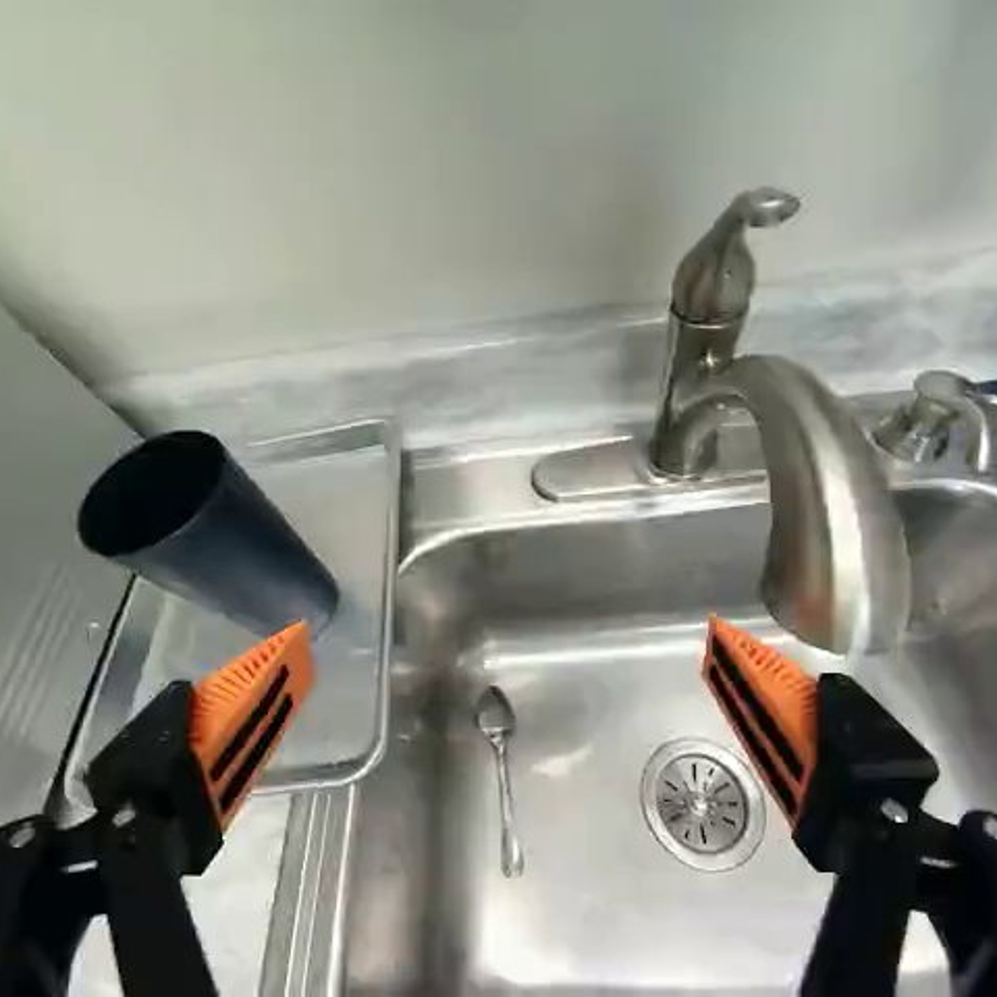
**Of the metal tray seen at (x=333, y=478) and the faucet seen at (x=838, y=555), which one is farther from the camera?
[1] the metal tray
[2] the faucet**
1

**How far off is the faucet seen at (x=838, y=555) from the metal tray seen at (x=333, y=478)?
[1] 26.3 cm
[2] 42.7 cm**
2

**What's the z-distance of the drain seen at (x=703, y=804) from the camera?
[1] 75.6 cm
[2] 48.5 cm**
2

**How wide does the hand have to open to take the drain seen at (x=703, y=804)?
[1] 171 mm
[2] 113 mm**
2

